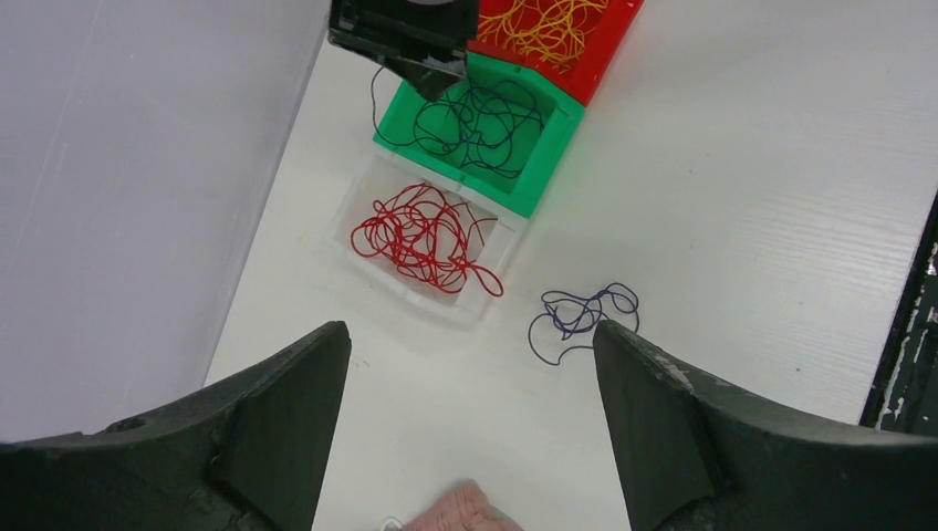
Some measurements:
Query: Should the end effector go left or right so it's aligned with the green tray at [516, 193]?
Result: To grasp the green tray at [516, 193], the jaws have to slide right.
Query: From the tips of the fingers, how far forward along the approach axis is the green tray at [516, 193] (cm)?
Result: Moving straight along its axis, the tool tip reaches the level of the green tray at [516, 193] after 26.4cm.
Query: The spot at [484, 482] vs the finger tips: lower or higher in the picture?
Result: The spot at [484, 482] is lower in the picture.
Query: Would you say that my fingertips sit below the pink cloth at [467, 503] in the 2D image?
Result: No.
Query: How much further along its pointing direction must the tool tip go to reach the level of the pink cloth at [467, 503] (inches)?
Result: The gripper's remaining advance to be level with the pink cloth at [467, 503] is 1.3in.
